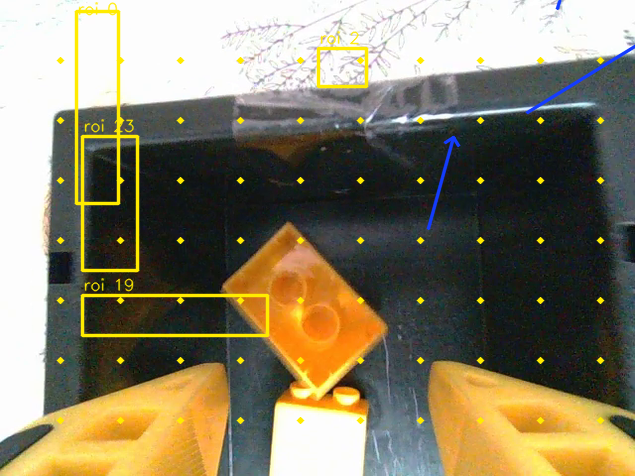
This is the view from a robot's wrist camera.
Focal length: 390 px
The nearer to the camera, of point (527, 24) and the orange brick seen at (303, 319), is the orange brick seen at (303, 319).
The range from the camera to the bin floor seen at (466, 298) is 14.1 cm.
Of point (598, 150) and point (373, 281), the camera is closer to point (598, 150).
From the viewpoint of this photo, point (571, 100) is 7.5 cm away.
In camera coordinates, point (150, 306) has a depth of 10.8 cm.
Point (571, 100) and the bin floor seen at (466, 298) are 8.2 cm apart.
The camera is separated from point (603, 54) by 14.5 cm.
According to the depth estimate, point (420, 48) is 15.4 cm from the camera.
